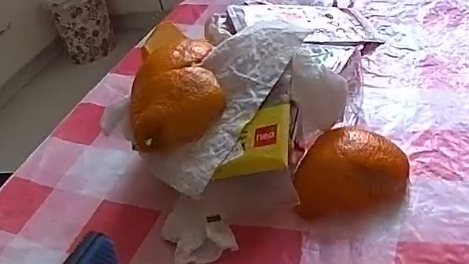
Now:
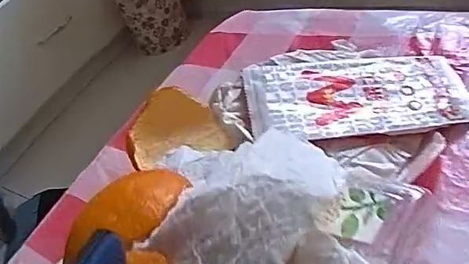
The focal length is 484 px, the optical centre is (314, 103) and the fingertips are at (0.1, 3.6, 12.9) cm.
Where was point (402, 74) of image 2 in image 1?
[330, 16]
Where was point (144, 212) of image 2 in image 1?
[188, 58]
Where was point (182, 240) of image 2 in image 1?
[221, 62]
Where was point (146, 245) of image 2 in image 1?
[200, 65]
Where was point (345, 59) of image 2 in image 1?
[291, 7]
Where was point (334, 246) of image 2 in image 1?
[311, 60]
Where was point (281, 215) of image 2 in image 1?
[282, 42]
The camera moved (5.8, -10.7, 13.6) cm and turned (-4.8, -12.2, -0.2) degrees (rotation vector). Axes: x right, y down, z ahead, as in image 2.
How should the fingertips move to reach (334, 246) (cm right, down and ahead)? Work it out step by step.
In image 1: (311, 60)
Lens distortion: small
Without the rotation = (311, 60) rotated by (4.8, 12.2, 0.2) degrees = (416, 17)
Parallax in y = 17 - 246 = -229 px
Pixels from centre = 17 - 103 = -86 px
Depth = (focal length · move down - pixels from centre · move ahead) / parallax = (484 · (-10.7) - (-86) · 13.6) / (-229) = (-5178.8 - (-1169.6)) / (-229) = -4009.2 / (-229) = 17.5 cm
Right of the camera = (x - centre x) · depth / focal length = (334 - 314) · 17.5 / 484 = 0.7 cm
Down from the camera = (y - centre y) · depth / focal length = (246 - 103) · 17.5 / 484 = 5.2 cm
From the fingertips = (right, down, depth) - fingertips = (0.7, 5.2, 17.5) - (0.1, 3.6, 12.9) = (0.6, 1.6, 4.6) cm
Is that point where the fingertips would close? no
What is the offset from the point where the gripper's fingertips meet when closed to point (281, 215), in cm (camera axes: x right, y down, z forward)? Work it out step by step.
In image 1: (282, 42)
Lens distortion: small
Without the rotation = (282, 42) rotated by (4.8, 12.2, 0.2) degrees = (386, -1)
Parallax in y = -1 - 215 = -216 px
Pixels from centre = -1 - 103 = -104 px
Depth = (focal length · move down - pixels from centre · move ahead) / parallax = (484 · (-10.7) - (-104) · 13.6) / (-216) = (-5178.8 - (-1414.4)) / (-216) = -3764.4 / (-216) = 17.4 cm
Right of the camera = (x - centre x) · depth / focal length = (281 - 314) · 17.4 / 484 = -1.2 cm
Down from the camera = (y - centre y) · depth / focal length = (215 - 103) · 17.4 / 484 = 4.0 cm
From the fingertips = (right, down, depth) - fingertips = (-1.2, 4.0, 17.4) - (0.1, 3.6, 12.9) = (-1.3, 0.4, 4.5) cm
Is that point where the fingertips would close? no
